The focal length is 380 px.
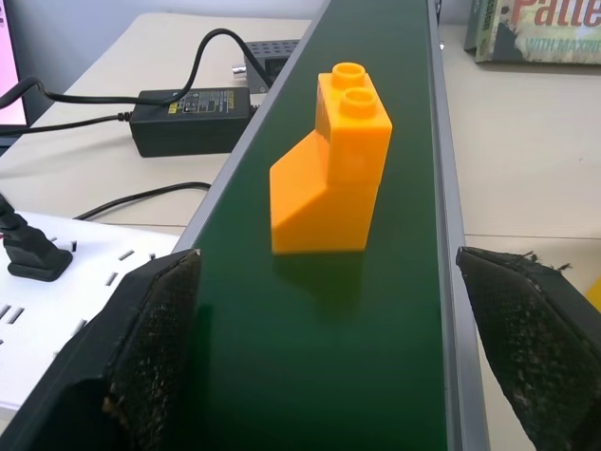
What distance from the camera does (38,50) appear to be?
1.935ft

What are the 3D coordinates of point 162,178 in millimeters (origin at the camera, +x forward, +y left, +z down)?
(274, 101, -35)

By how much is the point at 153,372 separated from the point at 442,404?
0.066m

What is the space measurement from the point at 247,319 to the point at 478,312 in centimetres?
6.1

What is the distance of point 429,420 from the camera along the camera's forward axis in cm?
8.6

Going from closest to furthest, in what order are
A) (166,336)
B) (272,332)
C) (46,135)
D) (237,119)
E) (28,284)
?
(166,336) < (272,332) < (28,284) < (237,119) < (46,135)

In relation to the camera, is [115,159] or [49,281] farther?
[115,159]

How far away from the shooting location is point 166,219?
0.244 metres

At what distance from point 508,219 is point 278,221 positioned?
18.8 centimetres

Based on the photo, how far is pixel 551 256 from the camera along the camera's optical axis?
21.8 cm

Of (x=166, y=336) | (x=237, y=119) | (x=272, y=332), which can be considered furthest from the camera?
(x=237, y=119)

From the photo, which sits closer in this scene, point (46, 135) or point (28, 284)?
point (28, 284)

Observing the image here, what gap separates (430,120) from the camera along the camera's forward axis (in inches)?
7.26

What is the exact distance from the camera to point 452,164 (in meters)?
0.159

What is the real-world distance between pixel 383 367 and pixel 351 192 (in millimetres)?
47

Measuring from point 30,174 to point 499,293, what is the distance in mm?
316

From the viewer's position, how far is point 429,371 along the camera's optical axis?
95 mm

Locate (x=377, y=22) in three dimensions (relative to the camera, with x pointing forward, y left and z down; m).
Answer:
(0.291, -0.060, -0.159)

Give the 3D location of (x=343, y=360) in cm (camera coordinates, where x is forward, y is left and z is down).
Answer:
(9.7, -1.1, 3.5)

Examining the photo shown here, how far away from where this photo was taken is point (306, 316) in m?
0.106

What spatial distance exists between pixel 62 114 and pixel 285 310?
33.1 centimetres

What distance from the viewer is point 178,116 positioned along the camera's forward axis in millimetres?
275

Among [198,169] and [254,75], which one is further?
[254,75]
